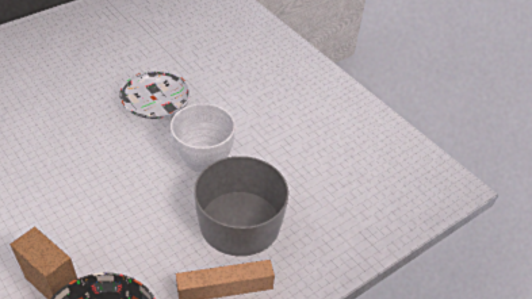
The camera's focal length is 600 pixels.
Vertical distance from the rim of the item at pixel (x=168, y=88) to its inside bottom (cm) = 1.4
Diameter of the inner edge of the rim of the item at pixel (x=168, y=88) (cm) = 10.9
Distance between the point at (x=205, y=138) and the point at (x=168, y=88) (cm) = 14.0
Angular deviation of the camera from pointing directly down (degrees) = 44
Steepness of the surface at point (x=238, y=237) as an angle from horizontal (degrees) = 87
